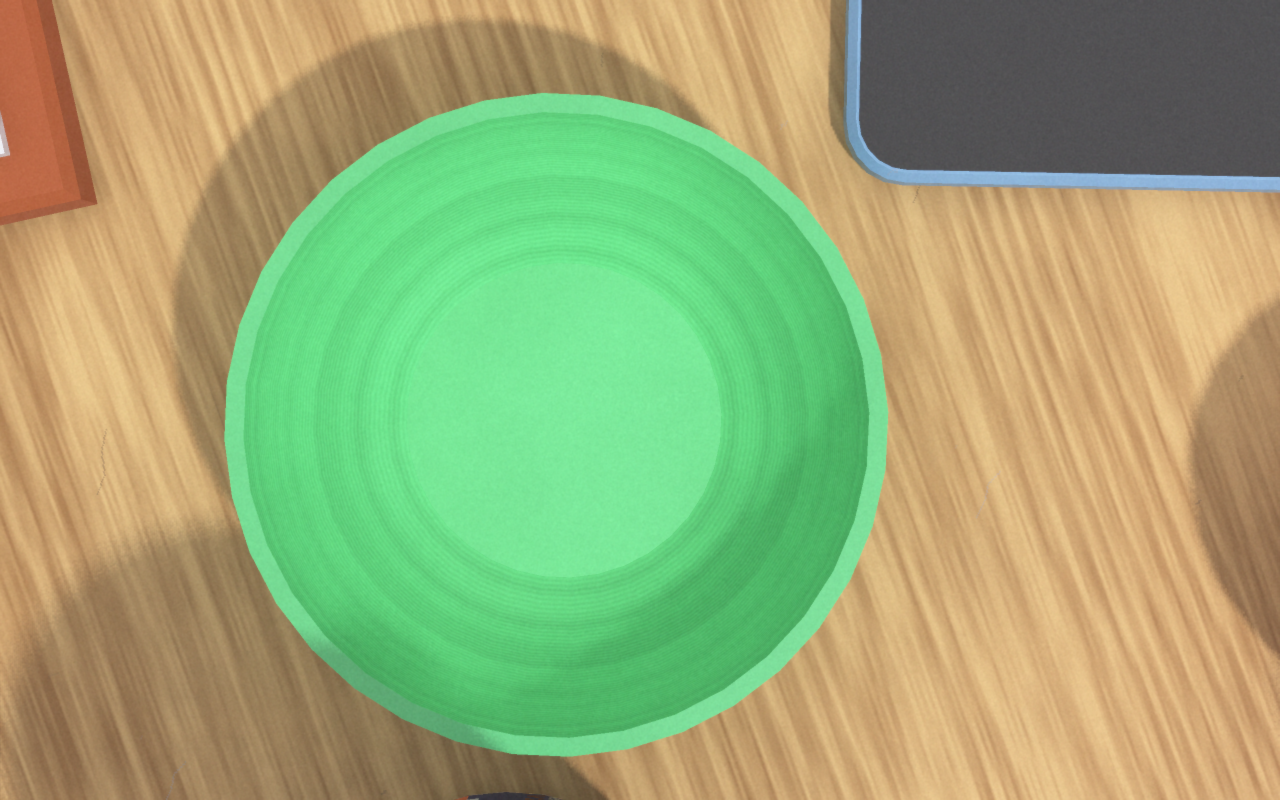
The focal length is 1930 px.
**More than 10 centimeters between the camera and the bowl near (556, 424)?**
Yes

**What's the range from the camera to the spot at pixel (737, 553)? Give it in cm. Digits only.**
32.8

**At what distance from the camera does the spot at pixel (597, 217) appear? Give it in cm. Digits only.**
32.9

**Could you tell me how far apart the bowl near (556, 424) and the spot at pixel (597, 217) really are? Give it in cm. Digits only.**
3.7

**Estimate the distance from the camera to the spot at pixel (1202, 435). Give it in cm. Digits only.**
34.0

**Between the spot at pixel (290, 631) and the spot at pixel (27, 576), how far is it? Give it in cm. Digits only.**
4.7

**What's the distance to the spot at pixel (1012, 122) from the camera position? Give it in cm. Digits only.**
33.1

